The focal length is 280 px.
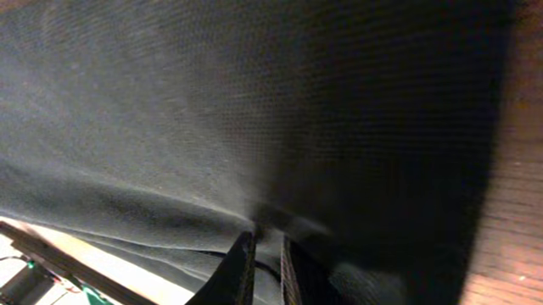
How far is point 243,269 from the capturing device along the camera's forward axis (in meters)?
0.07

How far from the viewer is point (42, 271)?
19.51 inches

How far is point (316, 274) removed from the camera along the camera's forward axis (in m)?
0.06

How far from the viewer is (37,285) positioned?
48.6cm

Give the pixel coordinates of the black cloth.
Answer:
(212, 110)

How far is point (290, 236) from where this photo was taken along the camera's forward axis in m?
0.10
